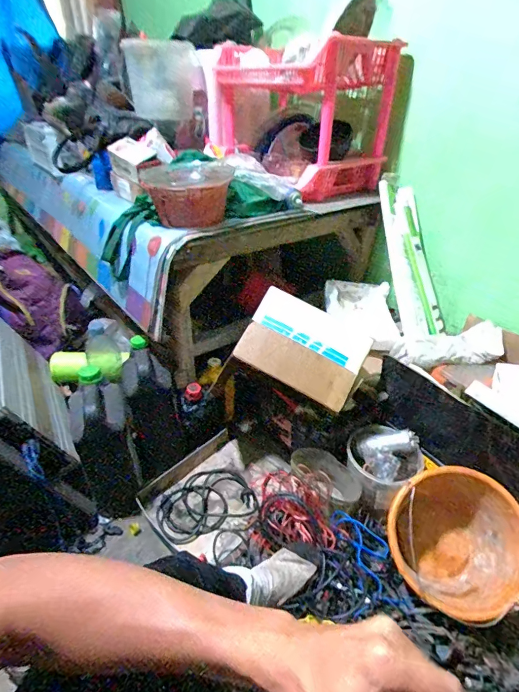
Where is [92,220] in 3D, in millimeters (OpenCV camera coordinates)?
(-432, -325, 996)

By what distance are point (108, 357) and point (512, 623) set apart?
101.0 cm

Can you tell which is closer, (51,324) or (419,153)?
(419,153)

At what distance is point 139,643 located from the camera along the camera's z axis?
282 mm

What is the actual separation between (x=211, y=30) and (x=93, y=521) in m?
1.379

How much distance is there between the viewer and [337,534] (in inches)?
31.85

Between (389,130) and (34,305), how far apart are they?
3.902 ft

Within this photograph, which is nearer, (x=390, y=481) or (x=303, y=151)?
(x=390, y=481)

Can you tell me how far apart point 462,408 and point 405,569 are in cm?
37.5

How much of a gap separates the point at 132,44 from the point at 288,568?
1355 millimetres

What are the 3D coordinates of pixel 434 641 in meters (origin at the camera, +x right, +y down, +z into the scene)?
(0.305, 0.515, 0.669)

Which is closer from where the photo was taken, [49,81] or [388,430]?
[388,430]

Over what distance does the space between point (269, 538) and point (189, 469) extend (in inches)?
10.82

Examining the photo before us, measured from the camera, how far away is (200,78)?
1127 millimetres

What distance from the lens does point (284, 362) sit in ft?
2.776

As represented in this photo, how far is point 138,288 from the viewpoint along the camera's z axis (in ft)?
2.906

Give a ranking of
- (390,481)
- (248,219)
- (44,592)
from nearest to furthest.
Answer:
1. (44,592)
2. (390,481)
3. (248,219)

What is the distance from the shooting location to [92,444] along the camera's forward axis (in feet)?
2.790

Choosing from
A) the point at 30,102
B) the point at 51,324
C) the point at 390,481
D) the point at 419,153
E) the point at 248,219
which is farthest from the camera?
the point at 30,102

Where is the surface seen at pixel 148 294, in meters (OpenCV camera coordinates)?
(-0.249, -0.116, 0.860)

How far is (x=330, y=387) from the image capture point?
0.837 meters

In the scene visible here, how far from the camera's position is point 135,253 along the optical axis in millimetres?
882

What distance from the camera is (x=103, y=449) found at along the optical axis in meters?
0.871
